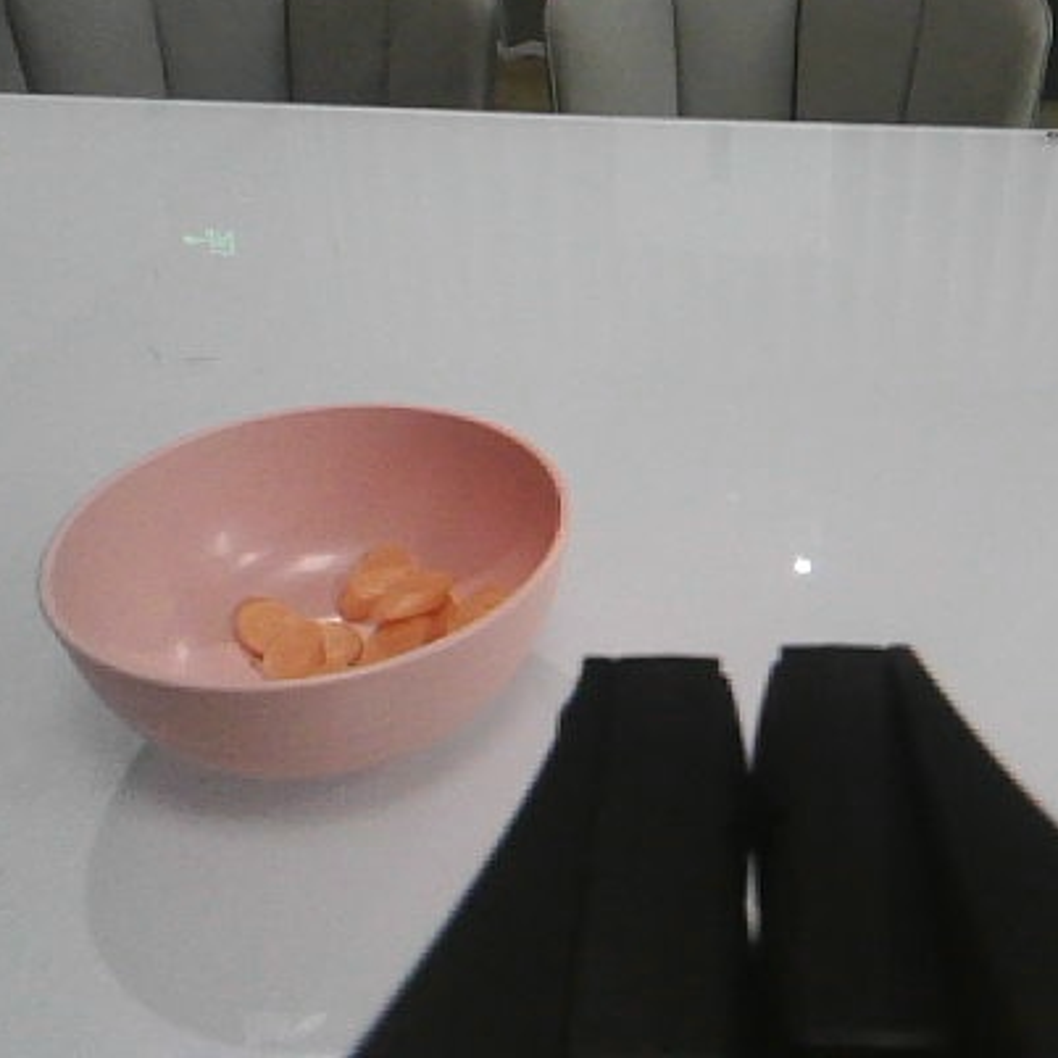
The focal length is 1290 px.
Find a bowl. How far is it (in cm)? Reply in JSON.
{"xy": [261, 506], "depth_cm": 40.4}
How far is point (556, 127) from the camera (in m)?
0.877
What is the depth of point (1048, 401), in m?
0.547
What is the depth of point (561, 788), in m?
0.096
